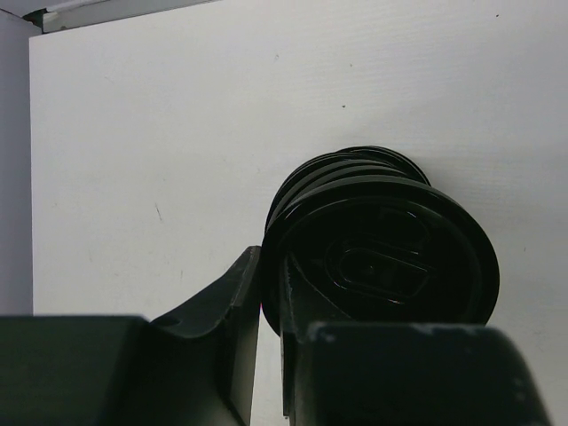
**Question:** Need depth of point (191, 243) from the camera. Reply in plain English.
**Answer:** Its depth is about 0.324 m.

**Question:** I want to know how far point (184, 191) is from the camera. Reply in plain English.
**Answer:** It's 0.324 m away.

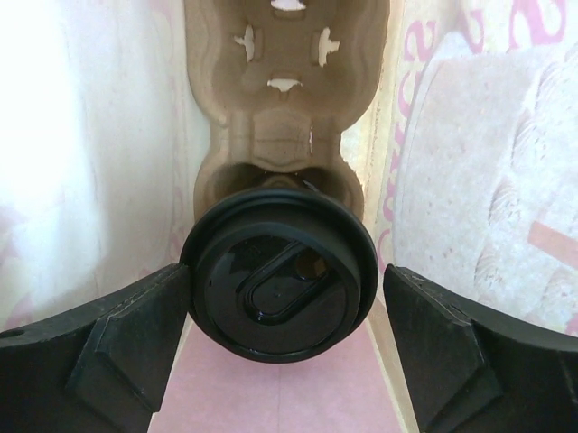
**Question:** Need depth of point (153, 342) from the camera. Reply in plain English.
**Answer:** Its depth is about 0.113 m.

**Question:** I want to know how far point (333, 335) is from the camera. Reply in plain English.
**Answer:** It's 0.136 m away.

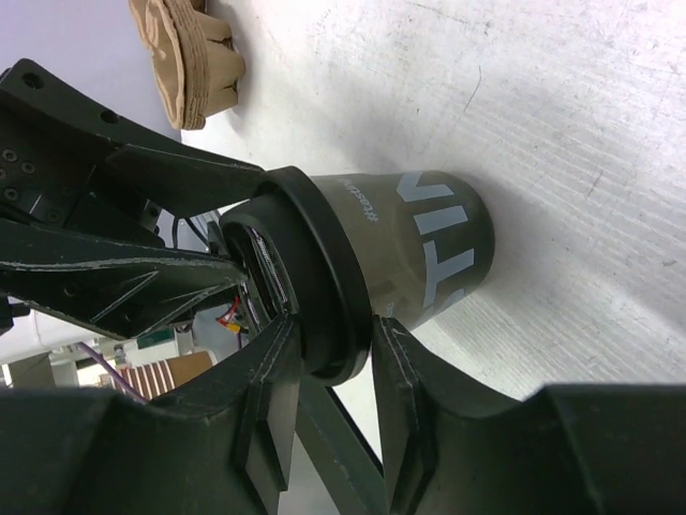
**Question:** Need depth of point (185, 481) from the camera. Reply in plain English.
**Answer:** Its depth is about 0.052 m.

**Question:** I want to know how far point (177, 190) is from the camera. Reply in plain English.
**Answer:** It's 0.218 m away.

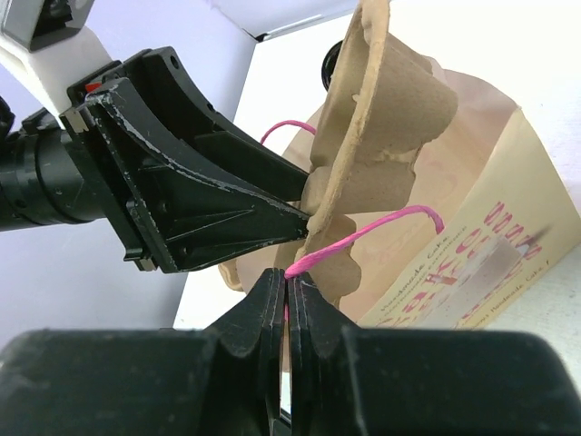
**Question:** Need depth of point (335, 379) from the camera. Reply in plain English.
**Answer:** Its depth is about 0.042 m.

**Question:** I want to know how far point (91, 42) is from the camera. Reply in plain English.
**Answer:** It's 0.170 m away.

